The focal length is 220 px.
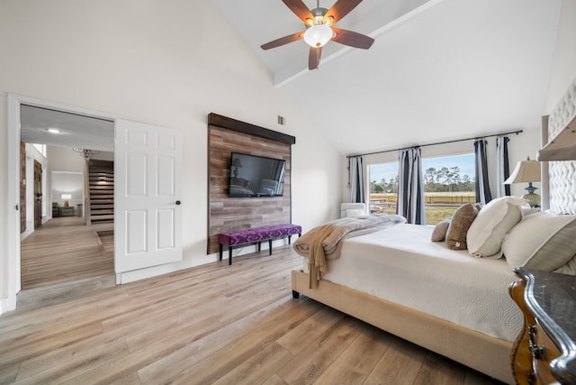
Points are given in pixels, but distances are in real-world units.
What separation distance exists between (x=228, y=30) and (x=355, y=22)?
7.12ft

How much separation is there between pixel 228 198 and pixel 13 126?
2.39 m

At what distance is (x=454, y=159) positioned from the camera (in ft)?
15.6

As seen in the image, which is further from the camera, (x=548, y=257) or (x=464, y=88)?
(x=464, y=88)

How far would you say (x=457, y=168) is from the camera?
4.71 m

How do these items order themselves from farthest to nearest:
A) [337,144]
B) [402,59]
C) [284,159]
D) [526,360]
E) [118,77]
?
[337,144]
[284,159]
[402,59]
[118,77]
[526,360]

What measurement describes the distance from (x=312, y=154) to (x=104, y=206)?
6295 mm

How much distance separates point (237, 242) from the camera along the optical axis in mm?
3324

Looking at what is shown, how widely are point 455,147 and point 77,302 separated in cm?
650

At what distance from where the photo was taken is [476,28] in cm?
275

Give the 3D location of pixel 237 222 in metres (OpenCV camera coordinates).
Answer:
(-0.89, 0.52, 3.81)

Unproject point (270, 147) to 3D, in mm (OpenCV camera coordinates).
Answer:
(-347, -889, 4324)

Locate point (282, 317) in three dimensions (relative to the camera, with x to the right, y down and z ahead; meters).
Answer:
(-0.05, 1.09, 1.90)

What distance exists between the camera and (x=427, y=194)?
504 cm

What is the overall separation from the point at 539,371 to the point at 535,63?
13.3 feet

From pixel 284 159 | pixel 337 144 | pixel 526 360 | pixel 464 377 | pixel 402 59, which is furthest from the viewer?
pixel 337 144

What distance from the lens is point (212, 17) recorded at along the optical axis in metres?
3.56

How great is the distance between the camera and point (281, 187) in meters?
4.47

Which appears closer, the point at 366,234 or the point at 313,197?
the point at 366,234

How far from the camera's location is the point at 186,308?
207 centimetres

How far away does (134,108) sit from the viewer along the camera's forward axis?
2785mm

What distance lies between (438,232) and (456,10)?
2.77 meters

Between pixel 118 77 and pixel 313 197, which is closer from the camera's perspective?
pixel 118 77
